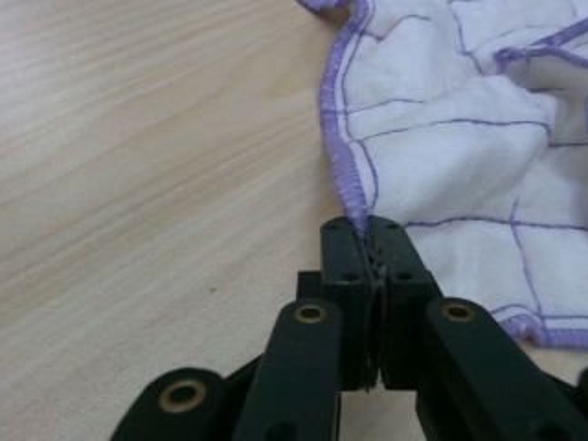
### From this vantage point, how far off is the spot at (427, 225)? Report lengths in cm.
13.2 cm

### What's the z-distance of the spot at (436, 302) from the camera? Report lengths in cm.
7.2 cm

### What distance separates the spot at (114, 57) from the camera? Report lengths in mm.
174 mm

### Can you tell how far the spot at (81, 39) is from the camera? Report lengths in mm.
177 mm

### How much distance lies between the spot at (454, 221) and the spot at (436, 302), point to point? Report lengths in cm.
7.4 cm

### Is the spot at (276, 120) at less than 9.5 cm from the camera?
no

